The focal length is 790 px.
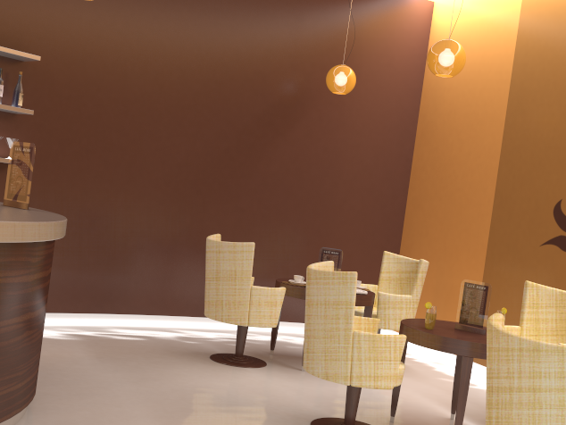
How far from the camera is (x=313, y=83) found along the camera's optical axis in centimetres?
835

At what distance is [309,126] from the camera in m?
8.37

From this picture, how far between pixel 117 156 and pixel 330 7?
2833 millimetres

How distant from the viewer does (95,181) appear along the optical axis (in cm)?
719

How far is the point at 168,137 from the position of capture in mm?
7593

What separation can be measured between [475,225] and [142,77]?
3492 mm

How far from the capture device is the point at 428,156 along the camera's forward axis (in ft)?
28.3

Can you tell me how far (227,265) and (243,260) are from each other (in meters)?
0.15

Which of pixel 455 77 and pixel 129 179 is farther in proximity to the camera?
pixel 455 77

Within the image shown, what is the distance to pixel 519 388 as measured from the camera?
293 centimetres

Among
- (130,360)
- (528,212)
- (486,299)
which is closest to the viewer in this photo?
(486,299)

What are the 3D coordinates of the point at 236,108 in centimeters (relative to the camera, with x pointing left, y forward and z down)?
(47, 796, -104)

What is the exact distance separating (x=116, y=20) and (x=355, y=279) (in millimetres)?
3888

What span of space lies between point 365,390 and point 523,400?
330cm

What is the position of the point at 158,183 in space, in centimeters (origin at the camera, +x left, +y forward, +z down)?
(120, 758, -28)

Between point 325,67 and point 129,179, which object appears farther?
point 325,67

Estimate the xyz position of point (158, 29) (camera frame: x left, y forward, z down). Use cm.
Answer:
(117, 743, -172)

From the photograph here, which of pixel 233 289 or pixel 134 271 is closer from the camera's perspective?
pixel 233 289

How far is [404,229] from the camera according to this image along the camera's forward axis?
8894 mm

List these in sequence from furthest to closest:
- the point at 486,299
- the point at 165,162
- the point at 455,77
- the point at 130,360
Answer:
1. the point at 455,77
2. the point at 165,162
3. the point at 130,360
4. the point at 486,299

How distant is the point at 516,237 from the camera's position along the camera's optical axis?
718 cm

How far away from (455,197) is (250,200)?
6.86 ft

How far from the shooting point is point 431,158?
8.57 metres
